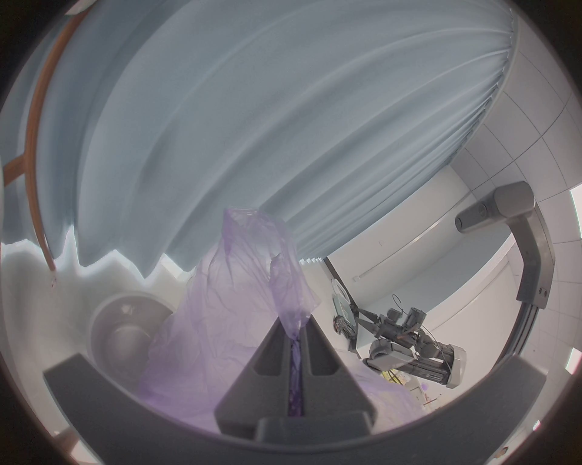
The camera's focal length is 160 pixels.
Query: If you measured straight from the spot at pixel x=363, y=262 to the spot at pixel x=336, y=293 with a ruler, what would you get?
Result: ~2.2 feet
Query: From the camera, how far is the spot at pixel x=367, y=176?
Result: ~2.3 feet
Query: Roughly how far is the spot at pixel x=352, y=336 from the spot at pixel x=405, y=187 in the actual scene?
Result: ~5.2 feet
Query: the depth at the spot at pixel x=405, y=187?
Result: ~4.3 feet
